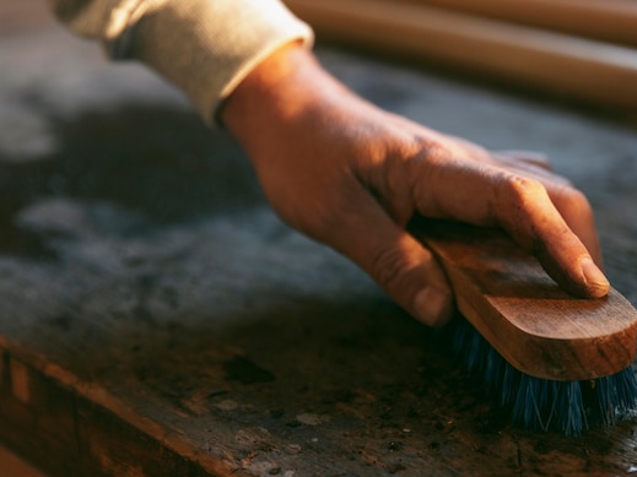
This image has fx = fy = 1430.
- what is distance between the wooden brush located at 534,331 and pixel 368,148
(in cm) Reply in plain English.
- The actual distance between the wooden brush located at 534,331 and pixel 368,148 is close to 15.2 centimeters.
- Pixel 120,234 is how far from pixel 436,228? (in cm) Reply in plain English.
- Pixel 436,228 and pixel 120,234 sit about 20.4 centimeters from each other.
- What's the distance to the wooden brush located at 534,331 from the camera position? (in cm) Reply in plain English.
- From where the picture was taken, the wooden brush located at 534,331 is about 56.0 centimeters away.
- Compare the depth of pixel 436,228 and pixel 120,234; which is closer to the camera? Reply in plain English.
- Out of pixel 436,228 and pixel 120,234, closest to the camera is pixel 436,228.
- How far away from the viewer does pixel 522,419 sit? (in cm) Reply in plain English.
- The range from the camera to pixel 522,419 is 59.5 centimeters.
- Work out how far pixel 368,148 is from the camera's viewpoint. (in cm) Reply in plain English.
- The estimated depth of pixel 368,148 from the camera is 67.1 centimeters.
